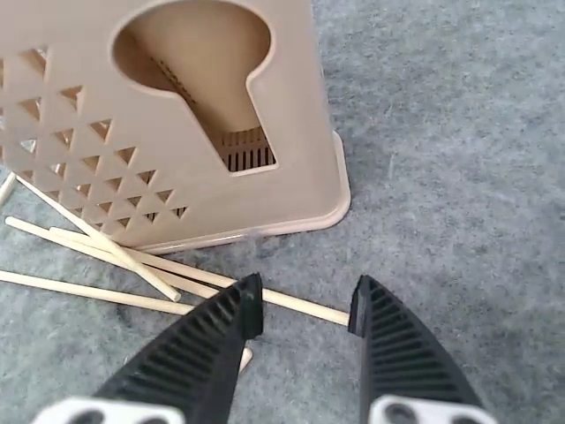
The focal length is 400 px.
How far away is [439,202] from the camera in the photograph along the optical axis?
20.3 centimetres

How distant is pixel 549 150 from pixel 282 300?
15.5cm

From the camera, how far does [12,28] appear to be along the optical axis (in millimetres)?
112

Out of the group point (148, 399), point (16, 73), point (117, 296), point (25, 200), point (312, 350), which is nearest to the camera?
point (148, 399)

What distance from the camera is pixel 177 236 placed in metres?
0.23

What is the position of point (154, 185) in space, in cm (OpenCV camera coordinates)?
(-6.4, -1.3, 18.5)

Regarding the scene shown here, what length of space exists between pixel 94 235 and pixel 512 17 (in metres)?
0.30

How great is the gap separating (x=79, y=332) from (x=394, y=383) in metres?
0.19

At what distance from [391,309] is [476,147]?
5.58 inches

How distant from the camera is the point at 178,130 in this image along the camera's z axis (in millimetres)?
155

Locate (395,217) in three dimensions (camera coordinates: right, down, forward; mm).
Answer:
(54, 3, 204)

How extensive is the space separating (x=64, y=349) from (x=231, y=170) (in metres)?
0.13

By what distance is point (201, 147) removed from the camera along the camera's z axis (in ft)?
0.54

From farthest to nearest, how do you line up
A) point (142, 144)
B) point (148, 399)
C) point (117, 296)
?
point (117, 296), point (142, 144), point (148, 399)

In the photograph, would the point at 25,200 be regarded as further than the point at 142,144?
Yes

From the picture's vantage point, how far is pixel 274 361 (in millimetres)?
183

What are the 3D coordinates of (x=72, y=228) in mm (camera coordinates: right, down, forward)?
(-140, 10, 256)

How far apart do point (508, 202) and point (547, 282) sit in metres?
0.04

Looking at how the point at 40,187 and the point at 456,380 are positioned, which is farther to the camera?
the point at 40,187

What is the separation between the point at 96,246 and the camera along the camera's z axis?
0.788ft

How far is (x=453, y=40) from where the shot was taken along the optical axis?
0.855 ft

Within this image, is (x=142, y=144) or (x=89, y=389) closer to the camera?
(x=142, y=144)

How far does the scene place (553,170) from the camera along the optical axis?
0.20m
